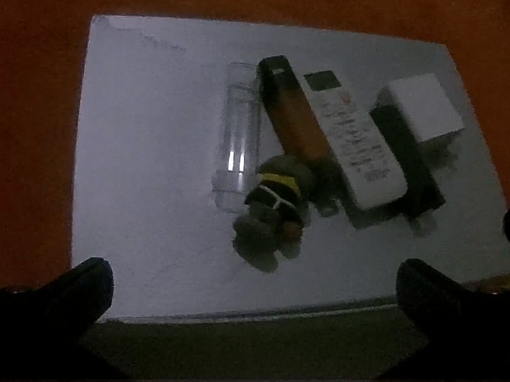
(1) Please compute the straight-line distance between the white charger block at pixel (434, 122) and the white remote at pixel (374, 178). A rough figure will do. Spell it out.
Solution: eight centimetres
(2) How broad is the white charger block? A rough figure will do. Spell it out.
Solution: seven centimetres
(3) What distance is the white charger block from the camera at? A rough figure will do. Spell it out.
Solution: thirty-four centimetres
